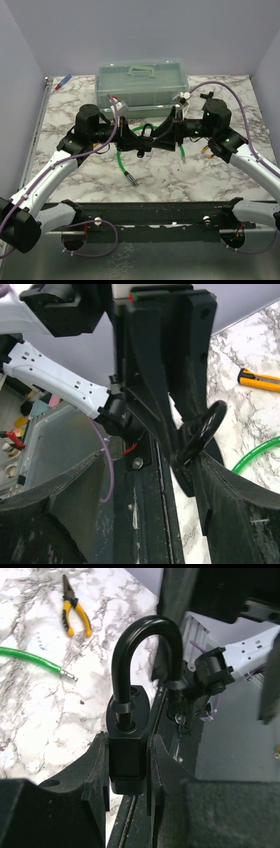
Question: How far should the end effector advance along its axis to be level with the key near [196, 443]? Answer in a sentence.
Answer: The forward offset of the key near [196, 443] from the gripper's fingertips along the approach axis is 1.1 centimeters.

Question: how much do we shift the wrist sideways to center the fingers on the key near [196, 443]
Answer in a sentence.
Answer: The lateral shift required before the jaws line up with the key near [196, 443] is 3.2 centimeters to the right.

